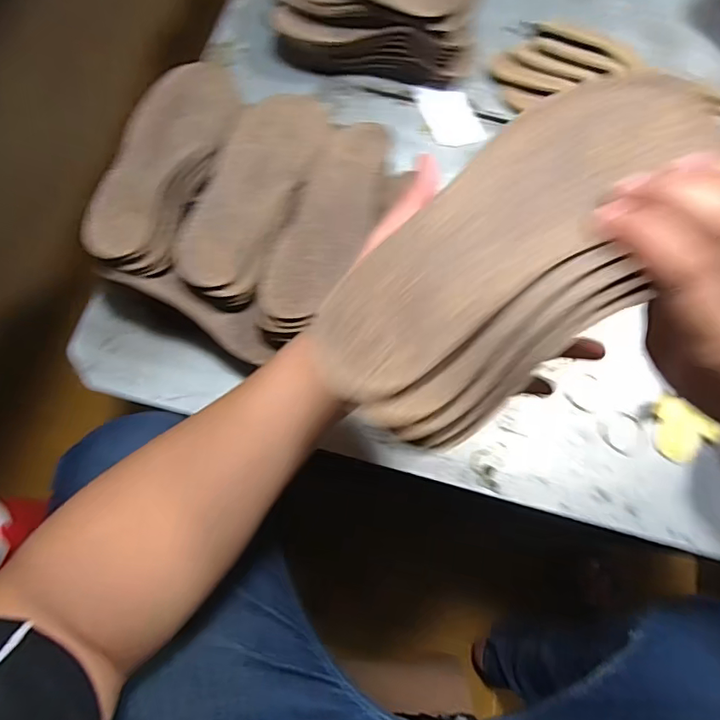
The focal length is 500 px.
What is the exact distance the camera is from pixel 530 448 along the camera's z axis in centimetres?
51.7

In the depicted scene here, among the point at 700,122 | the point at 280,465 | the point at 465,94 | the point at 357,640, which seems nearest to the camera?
the point at 700,122

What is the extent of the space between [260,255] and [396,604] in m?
0.725

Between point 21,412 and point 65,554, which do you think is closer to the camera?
point 65,554

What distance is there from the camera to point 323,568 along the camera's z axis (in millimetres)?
899

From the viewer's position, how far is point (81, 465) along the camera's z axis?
1.406 ft

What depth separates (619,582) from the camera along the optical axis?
87.8cm

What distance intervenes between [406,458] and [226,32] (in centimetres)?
59.2

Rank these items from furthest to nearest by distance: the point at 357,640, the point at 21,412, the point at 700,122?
the point at 21,412 > the point at 357,640 > the point at 700,122

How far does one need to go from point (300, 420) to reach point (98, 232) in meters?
0.279

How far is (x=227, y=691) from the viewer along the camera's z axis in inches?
14.60

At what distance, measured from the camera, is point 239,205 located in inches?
18.46

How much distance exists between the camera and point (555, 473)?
504mm

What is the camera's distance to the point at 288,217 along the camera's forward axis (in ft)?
1.562

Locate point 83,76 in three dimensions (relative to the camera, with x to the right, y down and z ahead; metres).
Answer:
(-0.643, -0.658, 1.138)

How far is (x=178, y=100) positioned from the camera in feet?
1.696

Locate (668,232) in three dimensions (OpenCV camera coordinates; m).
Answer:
(0.140, -0.058, 0.232)

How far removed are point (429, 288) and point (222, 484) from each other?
7.28 inches

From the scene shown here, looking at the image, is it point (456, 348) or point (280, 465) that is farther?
point (280, 465)

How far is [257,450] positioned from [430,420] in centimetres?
14.5

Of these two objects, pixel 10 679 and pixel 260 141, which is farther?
pixel 260 141

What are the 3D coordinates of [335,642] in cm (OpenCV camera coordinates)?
(-4.5, 49.9, 87.6)

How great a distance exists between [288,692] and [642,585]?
72.3 centimetres
